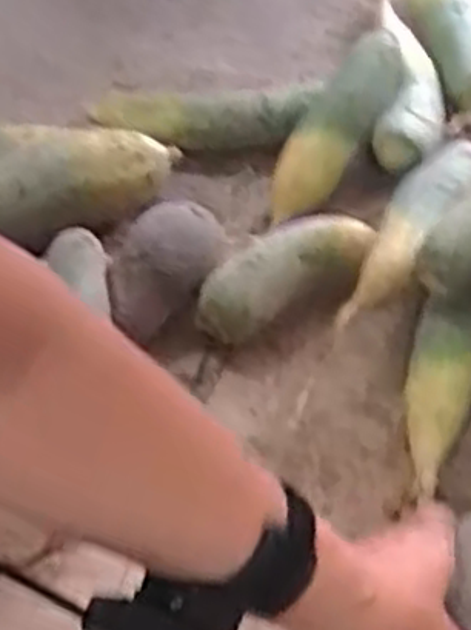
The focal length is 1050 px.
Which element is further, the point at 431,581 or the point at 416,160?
the point at 416,160

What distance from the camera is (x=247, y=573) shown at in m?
0.44

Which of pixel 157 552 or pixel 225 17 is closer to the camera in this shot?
pixel 157 552

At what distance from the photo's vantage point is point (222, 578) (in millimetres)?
441

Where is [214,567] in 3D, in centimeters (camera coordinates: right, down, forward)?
(-0.7, 10.0, 42.8)

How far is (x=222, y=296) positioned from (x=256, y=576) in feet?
1.14

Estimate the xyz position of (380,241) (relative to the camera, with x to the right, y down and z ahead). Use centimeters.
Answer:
(10.1, -5.1, 71.9)

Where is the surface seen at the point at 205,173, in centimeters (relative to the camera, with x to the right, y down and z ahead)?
(-2.4, -11.7, 86.7)

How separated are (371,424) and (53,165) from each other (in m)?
0.32

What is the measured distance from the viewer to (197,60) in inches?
40.01

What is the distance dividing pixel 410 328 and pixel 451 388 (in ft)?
0.22

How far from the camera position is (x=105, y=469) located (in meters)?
0.38

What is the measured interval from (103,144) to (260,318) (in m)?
0.19

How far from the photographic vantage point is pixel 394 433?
2.324ft

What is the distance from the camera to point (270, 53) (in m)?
1.00

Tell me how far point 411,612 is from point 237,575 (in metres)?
0.10

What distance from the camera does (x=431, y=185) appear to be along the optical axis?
74.4cm

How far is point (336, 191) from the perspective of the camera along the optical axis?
0.85 metres

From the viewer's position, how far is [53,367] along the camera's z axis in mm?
352

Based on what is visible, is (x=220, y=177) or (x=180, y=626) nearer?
(x=180, y=626)

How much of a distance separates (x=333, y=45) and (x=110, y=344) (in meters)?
0.67

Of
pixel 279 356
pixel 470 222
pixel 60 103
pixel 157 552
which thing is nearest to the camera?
pixel 157 552

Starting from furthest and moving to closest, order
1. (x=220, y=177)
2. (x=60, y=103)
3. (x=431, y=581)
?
(x=60, y=103) > (x=220, y=177) > (x=431, y=581)
